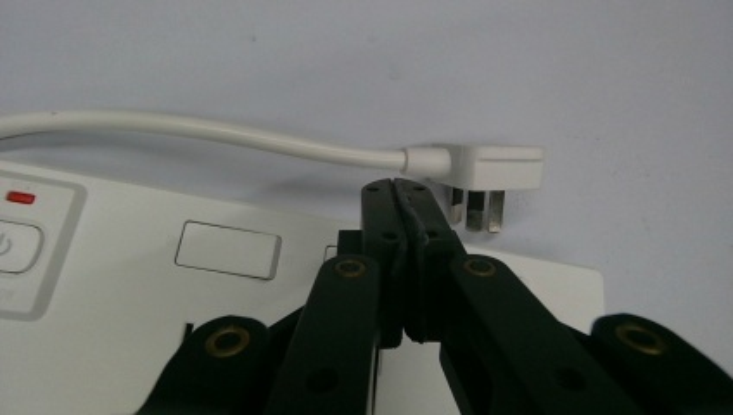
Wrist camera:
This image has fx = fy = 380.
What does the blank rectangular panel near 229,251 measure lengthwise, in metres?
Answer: The span of the blank rectangular panel near 229,251 along its longest direction is 0.029 metres.
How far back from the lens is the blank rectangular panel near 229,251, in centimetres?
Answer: The blank rectangular panel near 229,251 lies at roughly 11.5 centimetres from the camera.
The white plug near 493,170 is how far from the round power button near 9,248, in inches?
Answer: The direct distance between the round power button near 9,248 and the white plug near 493,170 works out to 5.8 inches.
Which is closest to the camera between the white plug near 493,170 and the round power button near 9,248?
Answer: Between the round power button near 9,248 and the white plug near 493,170, the nearer to the camera turns out to be the round power button.
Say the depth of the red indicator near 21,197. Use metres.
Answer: From where the picture was taken, the red indicator near 21,197 is about 0.105 metres away.
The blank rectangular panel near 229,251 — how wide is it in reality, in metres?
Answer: The blank rectangular panel near 229,251 has a width of 0.014 metres.
